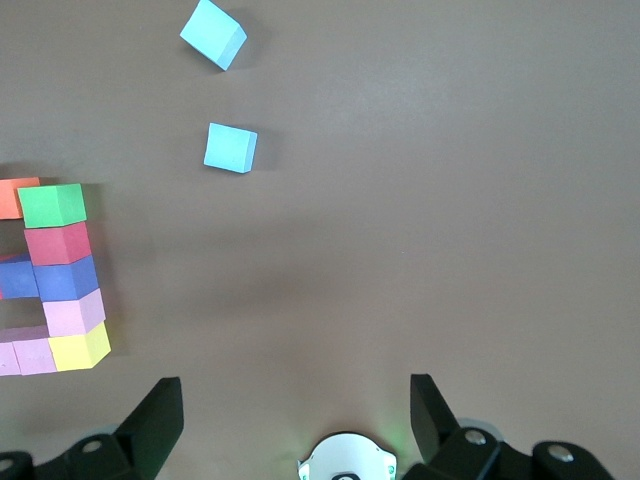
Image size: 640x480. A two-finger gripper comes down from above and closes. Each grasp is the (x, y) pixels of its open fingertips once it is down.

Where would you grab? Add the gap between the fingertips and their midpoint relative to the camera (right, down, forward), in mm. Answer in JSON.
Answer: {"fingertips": [[226, 174], [234, 121]], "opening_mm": 80, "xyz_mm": [-140, -143, 589]}

